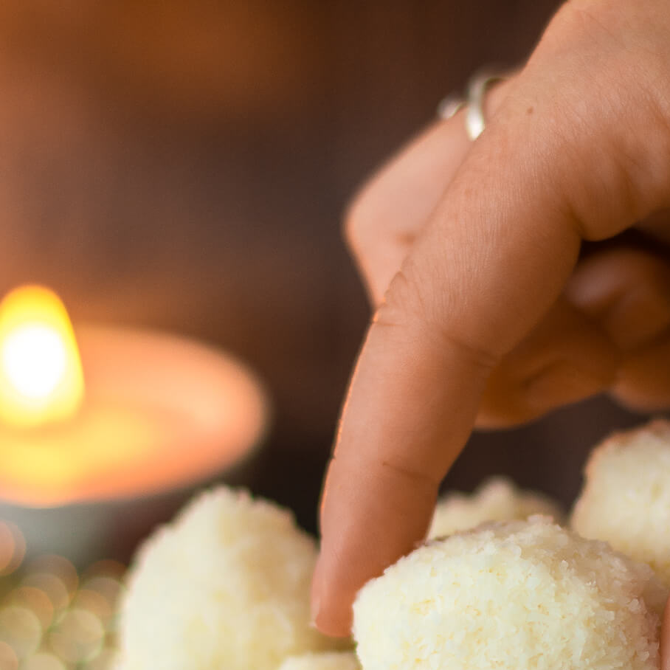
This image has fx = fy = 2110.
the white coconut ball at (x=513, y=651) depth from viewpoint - 27.9 centimetres
